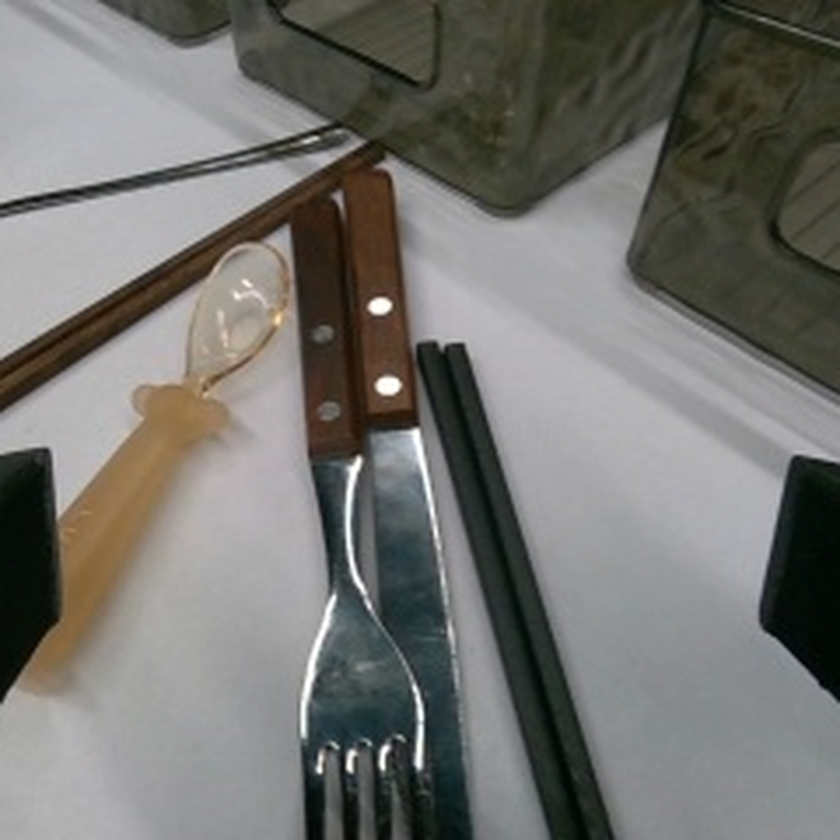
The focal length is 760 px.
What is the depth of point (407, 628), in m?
0.159
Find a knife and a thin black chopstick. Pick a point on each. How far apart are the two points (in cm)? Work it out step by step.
Knife: at (407, 533), depth ≈ 17.2 cm
Thin black chopstick: at (565, 782), depth ≈ 13.8 cm
Difference across the image ≈ 4.8 cm
Depth difference = 17.2 − 13.8 = 3.4 cm
Total distance = √(difference across the image² + depth difference²) = √(4.8² + 3.4²) = 5.9 cm
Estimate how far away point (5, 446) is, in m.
0.198
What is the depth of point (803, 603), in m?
0.085
